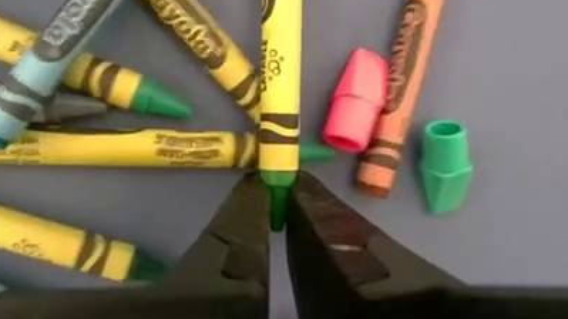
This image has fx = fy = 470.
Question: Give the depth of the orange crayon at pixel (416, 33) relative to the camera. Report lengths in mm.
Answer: 110mm.

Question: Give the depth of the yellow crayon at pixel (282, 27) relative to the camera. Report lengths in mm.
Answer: 96mm.

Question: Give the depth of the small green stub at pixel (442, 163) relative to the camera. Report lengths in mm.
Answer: 113mm.

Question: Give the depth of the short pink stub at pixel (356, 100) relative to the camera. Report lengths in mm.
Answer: 107mm.

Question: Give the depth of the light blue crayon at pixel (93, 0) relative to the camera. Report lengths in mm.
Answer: 93mm.

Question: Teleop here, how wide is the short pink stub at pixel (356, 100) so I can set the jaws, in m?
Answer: 0.012m.

